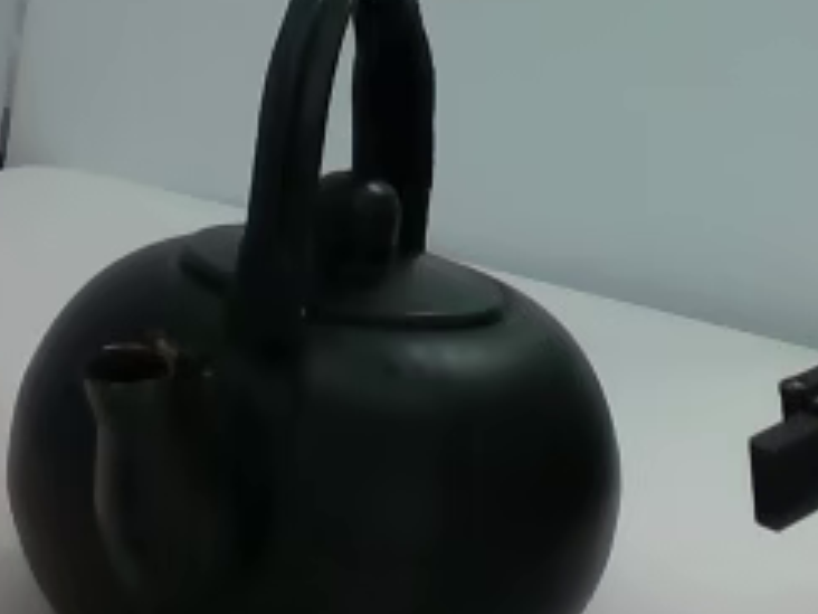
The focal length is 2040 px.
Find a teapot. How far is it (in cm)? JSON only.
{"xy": [316, 457], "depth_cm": 39.8}
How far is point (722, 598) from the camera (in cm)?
53.5
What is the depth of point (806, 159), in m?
0.83
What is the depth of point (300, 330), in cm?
40.7
